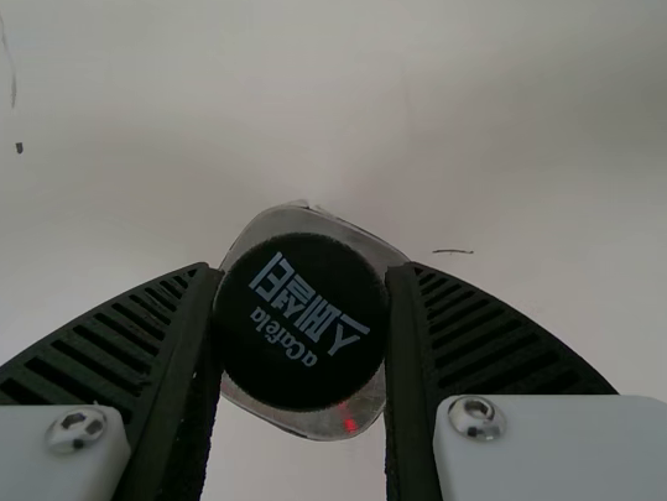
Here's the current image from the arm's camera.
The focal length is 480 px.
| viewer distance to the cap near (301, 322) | 106 millimetres |
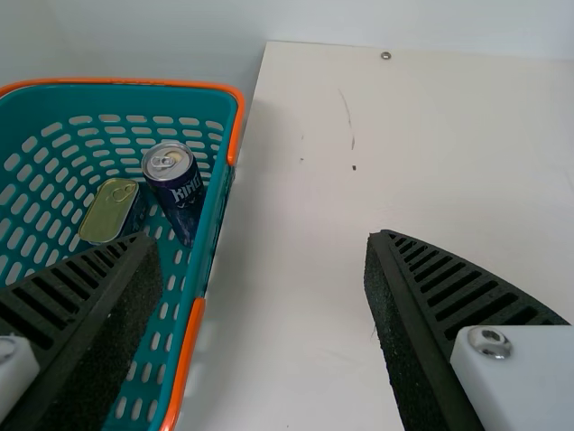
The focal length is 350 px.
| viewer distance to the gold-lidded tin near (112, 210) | 470 millimetres |
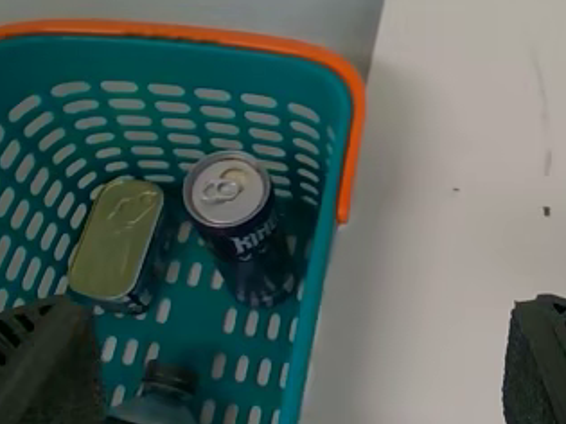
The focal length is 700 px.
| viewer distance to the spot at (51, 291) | 560 millimetres |
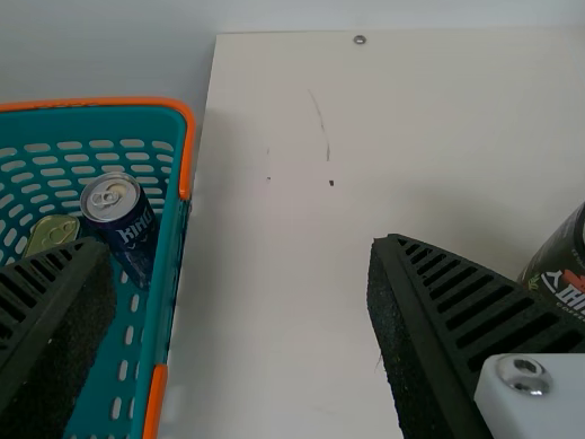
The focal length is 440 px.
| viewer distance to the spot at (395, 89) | 470 millimetres |
